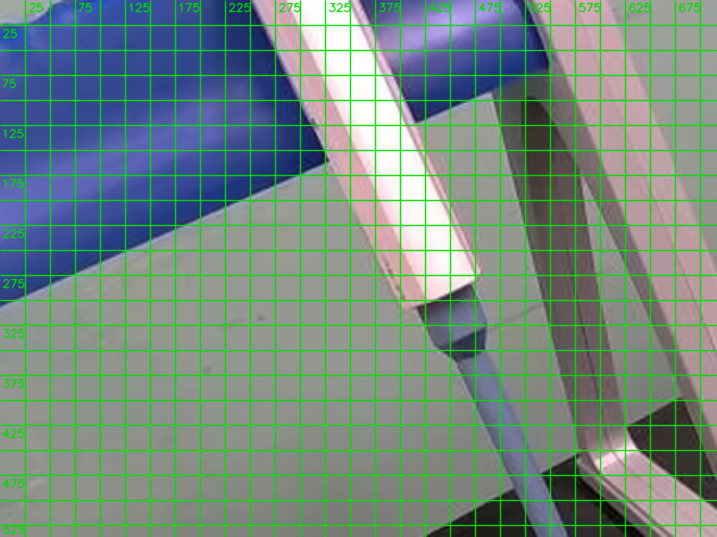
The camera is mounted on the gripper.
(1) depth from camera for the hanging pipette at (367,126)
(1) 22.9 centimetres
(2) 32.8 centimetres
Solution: 1
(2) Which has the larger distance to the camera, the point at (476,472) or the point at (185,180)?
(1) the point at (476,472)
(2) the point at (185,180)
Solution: 1
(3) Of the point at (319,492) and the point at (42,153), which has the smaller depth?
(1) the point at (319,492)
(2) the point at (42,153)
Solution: 2
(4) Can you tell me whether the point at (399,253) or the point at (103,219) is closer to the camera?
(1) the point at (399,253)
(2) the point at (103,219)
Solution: 1
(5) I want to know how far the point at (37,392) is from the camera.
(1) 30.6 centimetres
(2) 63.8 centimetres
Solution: 2
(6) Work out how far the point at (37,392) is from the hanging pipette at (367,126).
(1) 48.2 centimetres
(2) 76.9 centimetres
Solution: 1
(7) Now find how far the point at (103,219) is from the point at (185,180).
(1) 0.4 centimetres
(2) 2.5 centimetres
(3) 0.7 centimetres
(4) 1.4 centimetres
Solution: 2
